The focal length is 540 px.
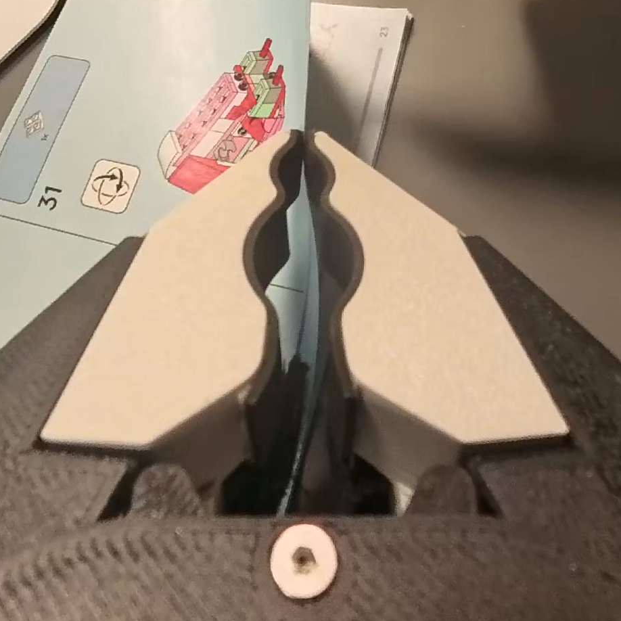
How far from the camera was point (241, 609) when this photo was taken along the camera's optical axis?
54 millimetres

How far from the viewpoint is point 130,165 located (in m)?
0.17

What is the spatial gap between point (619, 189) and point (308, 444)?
0.351ft

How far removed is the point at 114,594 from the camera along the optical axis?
0.06m

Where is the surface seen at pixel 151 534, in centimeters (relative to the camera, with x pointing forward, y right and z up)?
(5.8, -1.5, -2.0)

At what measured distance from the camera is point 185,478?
65mm

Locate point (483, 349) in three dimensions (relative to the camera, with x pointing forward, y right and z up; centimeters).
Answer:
(7.9, 2.4, -0.4)

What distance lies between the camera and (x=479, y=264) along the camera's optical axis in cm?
9.1

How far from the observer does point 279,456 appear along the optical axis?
0.15m

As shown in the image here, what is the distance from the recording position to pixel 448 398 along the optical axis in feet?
0.24

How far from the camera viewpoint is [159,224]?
0.10 m

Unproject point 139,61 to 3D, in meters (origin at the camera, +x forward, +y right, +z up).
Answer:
(0.171, -0.059, 0.085)

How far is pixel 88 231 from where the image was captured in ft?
0.54
